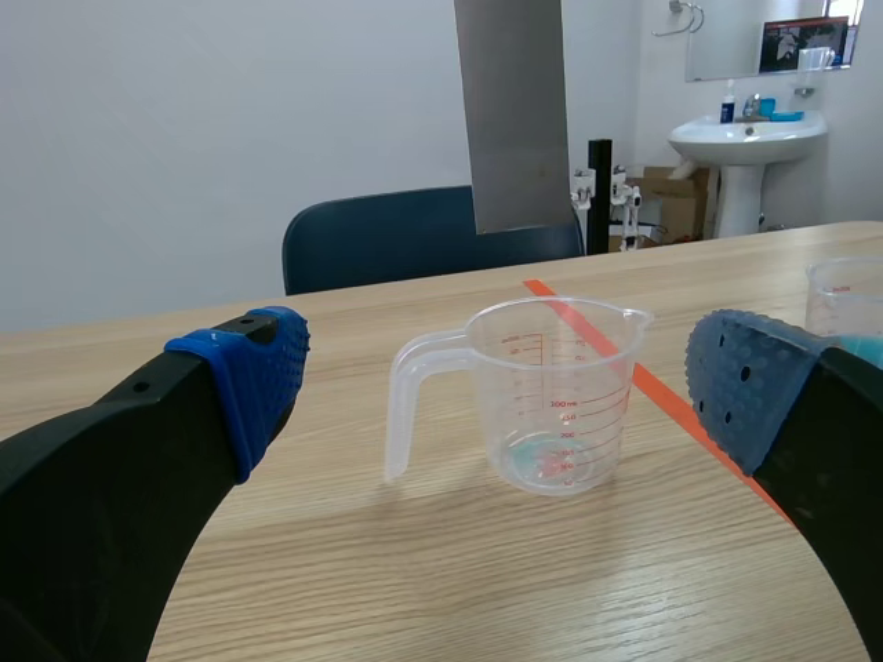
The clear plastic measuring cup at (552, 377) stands 87 mm high.
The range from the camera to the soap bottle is 2203 mm.
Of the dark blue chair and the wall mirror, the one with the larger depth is the wall mirror.
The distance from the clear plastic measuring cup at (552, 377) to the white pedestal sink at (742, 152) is 2203 mm.
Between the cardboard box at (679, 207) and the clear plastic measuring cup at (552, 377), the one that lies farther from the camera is the cardboard box.
